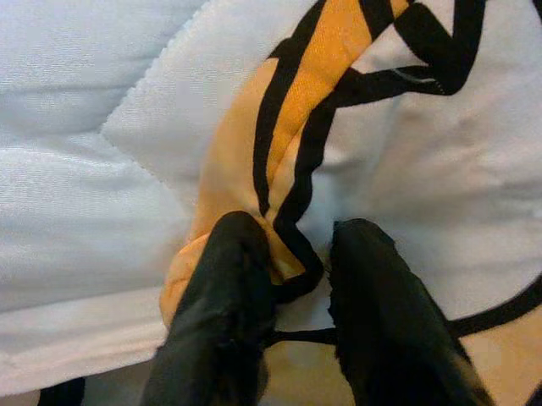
The additional distance from the camera to the point at column 71, row 248, beyond the point at column 139, row 31, is 24 millimeters.
The camera sees the point at column 385, row 79 at a depth of 76 millimeters.
The camera sees the point at column 205, row 60 at a depth of 85 millimeters.
Relative to the camera, the point at column 516, row 62 sits at a depth of 73 millimeters.
The image puts the point at column 42, row 62 at a depth of 86 millimeters.
From the lens, the point at column 107, row 226 is about 105 millimeters away.
